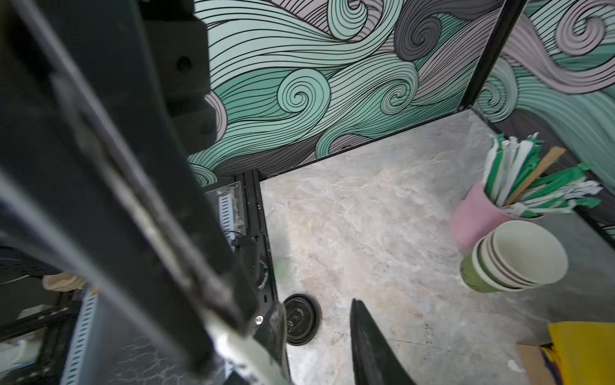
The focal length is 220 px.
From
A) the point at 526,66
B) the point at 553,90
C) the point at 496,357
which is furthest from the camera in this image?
the point at 526,66

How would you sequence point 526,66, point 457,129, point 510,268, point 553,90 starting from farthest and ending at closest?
point 457,129
point 526,66
point 553,90
point 510,268

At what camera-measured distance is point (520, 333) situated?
406 millimetres

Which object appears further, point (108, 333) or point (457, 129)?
point (457, 129)

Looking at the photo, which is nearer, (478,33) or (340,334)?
(340,334)

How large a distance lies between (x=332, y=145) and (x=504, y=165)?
0.45m

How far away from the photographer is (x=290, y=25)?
439 millimetres

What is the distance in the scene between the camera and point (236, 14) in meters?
0.41

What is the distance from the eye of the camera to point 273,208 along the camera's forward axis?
2.033 ft

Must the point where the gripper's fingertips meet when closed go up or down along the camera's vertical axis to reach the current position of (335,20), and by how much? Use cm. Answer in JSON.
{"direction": "up", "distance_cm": 38.2}

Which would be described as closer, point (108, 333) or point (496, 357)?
point (496, 357)

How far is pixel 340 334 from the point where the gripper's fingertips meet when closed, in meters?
0.42

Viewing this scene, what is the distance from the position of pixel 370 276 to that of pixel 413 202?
21.4 centimetres

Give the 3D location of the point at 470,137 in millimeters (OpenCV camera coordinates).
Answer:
(466, -146, 640)

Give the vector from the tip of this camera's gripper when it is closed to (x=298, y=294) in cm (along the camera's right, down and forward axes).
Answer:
(-3.4, 16.6, 38.9)

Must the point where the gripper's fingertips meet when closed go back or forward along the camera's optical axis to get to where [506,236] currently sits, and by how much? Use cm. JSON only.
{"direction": "forward", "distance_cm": 24.2}

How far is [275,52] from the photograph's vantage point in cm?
47.0

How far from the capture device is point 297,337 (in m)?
0.44

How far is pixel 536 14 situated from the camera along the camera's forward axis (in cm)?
48.5

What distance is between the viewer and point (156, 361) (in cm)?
46.7

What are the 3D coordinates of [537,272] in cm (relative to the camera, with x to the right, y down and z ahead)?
(32.0, 10.9, 30.8)

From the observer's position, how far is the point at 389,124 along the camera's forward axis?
0.72 m

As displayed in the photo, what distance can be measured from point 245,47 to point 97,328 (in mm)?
703

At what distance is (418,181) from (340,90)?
0.31m

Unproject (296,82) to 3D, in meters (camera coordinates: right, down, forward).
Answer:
(-0.042, -0.246, 0.531)

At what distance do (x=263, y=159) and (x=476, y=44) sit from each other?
66.4cm

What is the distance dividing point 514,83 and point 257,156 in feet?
2.41
